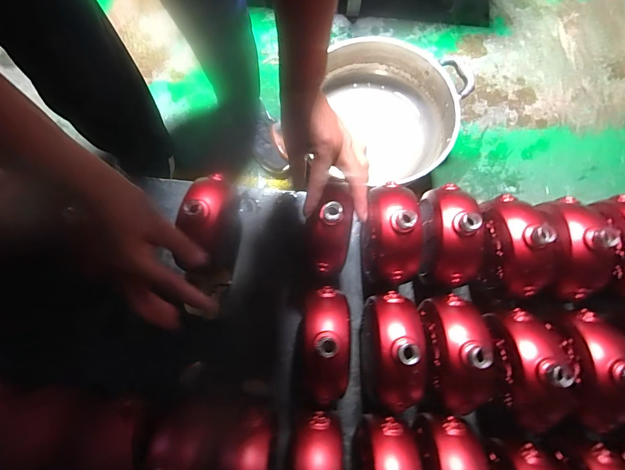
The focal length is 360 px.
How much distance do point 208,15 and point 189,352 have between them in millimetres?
529

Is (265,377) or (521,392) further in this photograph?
(265,377)

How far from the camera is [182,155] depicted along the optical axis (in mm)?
914

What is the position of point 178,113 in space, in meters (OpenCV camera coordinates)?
(-0.357, -0.322, 0.939)

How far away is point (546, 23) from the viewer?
1033mm

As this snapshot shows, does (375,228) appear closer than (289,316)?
Yes

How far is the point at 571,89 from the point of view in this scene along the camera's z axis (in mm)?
975

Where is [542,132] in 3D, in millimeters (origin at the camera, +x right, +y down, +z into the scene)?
(585, -263, 958)

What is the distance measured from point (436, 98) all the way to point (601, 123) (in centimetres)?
48.7

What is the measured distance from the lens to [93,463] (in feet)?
1.466

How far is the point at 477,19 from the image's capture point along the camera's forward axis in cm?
103.4

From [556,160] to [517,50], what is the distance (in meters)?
0.326

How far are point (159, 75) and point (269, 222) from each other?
0.649 m

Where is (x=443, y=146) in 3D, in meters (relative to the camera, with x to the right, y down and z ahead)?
(0.268, -0.183, 0.762)

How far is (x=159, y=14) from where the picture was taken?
3.246ft

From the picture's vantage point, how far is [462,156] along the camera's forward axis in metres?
0.934

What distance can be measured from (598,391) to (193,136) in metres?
0.907

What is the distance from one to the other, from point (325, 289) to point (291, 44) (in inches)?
11.45

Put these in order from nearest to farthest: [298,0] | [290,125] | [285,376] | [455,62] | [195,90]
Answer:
[298,0] → [290,125] → [285,376] → [455,62] → [195,90]

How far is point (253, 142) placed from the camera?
2.828 ft

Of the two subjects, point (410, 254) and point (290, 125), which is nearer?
point (290, 125)

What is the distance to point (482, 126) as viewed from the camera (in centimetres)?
95.4

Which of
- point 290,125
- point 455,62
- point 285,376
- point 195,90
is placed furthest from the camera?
point 195,90
